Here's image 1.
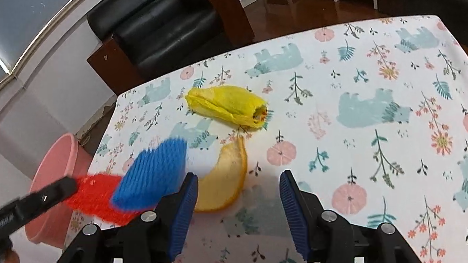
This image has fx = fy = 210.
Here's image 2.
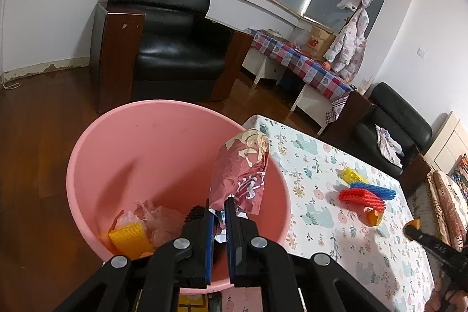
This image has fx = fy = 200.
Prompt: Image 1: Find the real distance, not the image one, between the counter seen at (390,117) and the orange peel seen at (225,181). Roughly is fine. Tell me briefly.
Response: Roughly 138mm.

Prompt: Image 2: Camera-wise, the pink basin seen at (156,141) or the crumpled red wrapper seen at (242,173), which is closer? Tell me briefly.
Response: The crumpled red wrapper is in front.

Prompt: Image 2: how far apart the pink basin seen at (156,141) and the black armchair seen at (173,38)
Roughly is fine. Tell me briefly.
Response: Looks like 1180mm.

